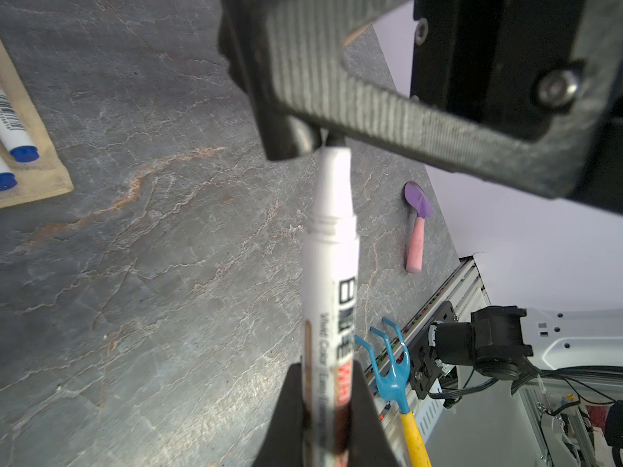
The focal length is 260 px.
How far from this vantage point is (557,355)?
12.09 inches

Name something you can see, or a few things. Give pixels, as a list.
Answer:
- open pen (330,262)

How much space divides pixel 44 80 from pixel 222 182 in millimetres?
148

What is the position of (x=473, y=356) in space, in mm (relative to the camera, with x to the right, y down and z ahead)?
(239, 168, 381)

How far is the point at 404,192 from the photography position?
0.515 m

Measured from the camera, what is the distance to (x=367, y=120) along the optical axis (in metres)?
0.053

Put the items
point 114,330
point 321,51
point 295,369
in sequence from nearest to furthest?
1. point 321,51
2. point 295,369
3. point 114,330

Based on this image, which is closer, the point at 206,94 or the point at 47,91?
the point at 47,91

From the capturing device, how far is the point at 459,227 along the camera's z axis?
662 mm

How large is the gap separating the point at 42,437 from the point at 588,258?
2.758ft

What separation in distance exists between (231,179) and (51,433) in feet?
0.728

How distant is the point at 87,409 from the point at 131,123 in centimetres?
21.1

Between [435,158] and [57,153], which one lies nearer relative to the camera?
[435,158]

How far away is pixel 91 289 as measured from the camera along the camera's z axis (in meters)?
0.197

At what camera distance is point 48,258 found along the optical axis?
0.186 meters

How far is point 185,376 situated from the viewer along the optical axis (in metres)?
0.220

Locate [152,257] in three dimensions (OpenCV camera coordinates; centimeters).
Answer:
(-13.3, 1.9, 22.5)

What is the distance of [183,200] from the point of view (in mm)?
253
